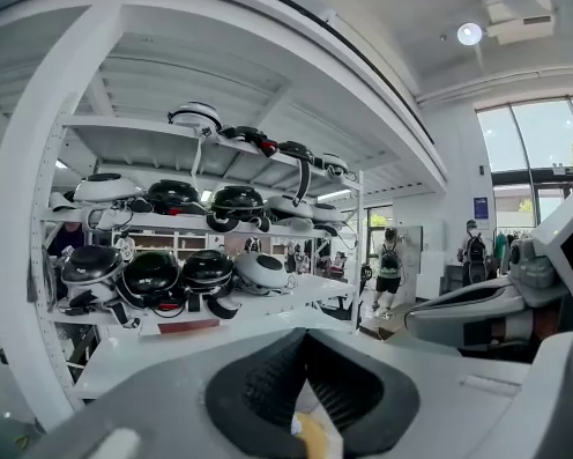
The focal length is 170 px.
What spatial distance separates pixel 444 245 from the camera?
272.5 cm

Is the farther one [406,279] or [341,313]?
[406,279]

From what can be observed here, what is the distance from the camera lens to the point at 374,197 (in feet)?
14.252

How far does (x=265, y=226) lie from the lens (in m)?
0.801

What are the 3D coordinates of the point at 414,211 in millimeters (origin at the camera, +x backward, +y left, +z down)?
(-3426, -2910, -477)

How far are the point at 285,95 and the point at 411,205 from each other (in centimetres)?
363.7

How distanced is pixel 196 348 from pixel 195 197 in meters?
0.952

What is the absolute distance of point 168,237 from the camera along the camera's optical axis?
14.901 feet

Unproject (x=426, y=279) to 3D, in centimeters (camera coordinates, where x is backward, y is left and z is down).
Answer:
(-280.3, -282.6, 96.8)

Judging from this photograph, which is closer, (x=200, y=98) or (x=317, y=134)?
(x=200, y=98)

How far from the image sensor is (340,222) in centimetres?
121.2

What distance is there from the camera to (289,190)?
159.4 cm

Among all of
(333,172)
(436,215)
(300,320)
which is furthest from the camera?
(436,215)

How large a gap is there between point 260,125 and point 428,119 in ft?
13.130

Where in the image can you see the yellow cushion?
(314, 444)

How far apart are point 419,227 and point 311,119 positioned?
10.014ft

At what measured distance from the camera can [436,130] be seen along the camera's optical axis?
2890 mm

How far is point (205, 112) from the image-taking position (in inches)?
30.23
